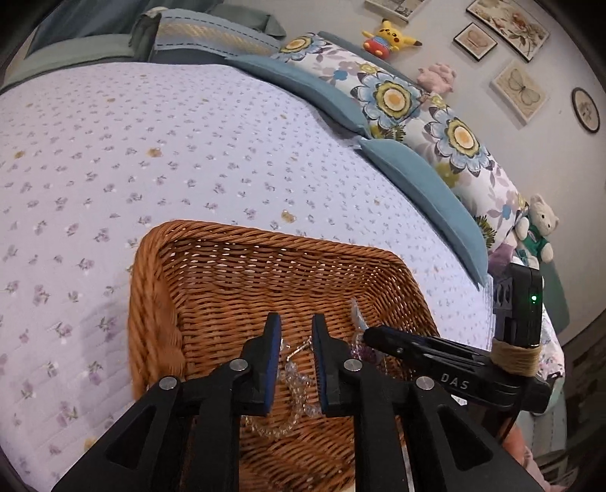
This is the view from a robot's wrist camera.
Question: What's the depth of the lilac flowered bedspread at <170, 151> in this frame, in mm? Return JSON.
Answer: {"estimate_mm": 265}

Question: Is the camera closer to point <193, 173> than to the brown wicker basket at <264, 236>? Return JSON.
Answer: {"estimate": false}

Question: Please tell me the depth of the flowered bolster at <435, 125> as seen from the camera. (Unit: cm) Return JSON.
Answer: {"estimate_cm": 70.8}

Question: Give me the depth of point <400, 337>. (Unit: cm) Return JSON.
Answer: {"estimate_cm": 18.0}

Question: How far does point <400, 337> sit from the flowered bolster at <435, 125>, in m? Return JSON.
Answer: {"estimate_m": 0.926}

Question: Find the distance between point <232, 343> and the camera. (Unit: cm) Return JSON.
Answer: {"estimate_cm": 16.5}

